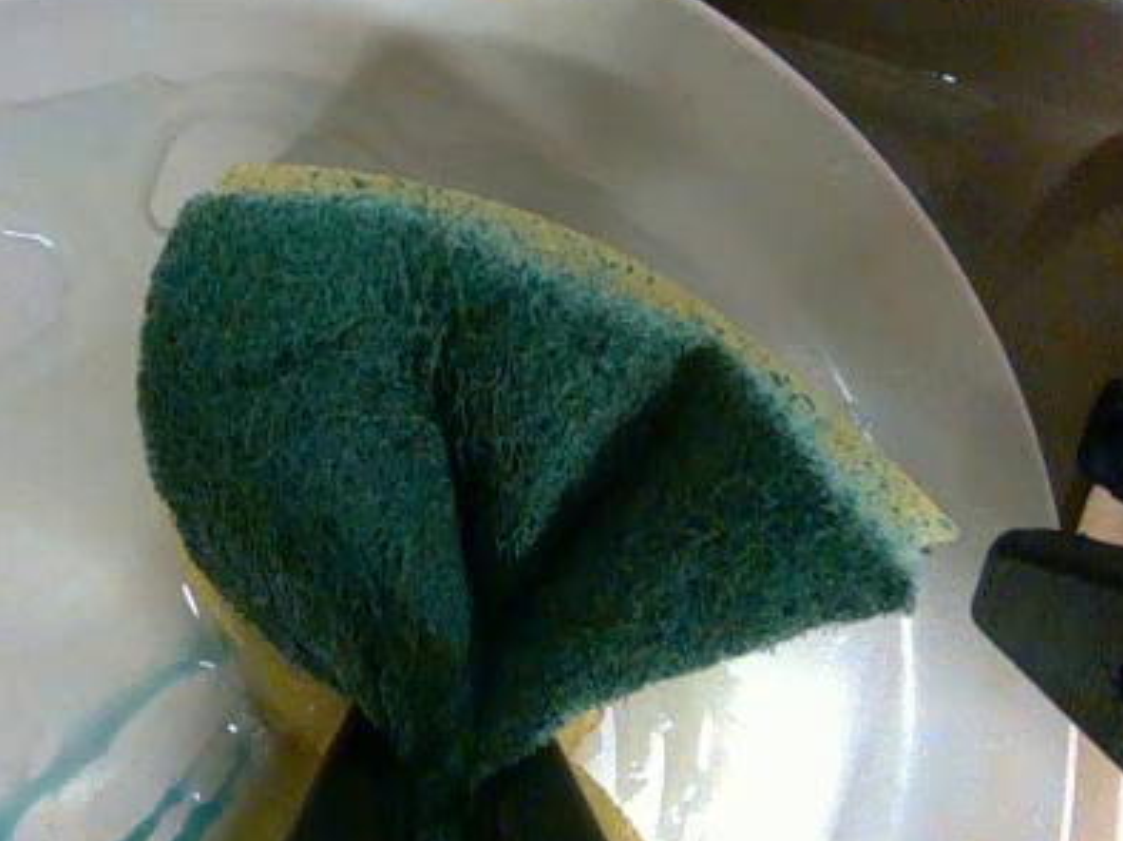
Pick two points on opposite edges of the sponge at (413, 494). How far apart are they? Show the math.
Actual size ≈ 4.7 cm
Edges: (240, 612), (698, 302)
Apparent size = √((698 − 240)² + (612 − 302)²) = 553 px
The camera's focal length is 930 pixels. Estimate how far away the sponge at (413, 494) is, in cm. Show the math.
Depth = focal length × actual size ÷ apparent size = 930 × 4.7 ÷ 553 = 7.9 cm
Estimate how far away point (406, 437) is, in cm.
7.4
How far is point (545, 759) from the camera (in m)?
0.077
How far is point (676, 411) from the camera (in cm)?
7.3
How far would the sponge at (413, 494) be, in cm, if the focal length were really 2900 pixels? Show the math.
Depth = focal length × actual size ÷ apparent size = 2900 × 4.7 ÷ 553 = 24.6 cm
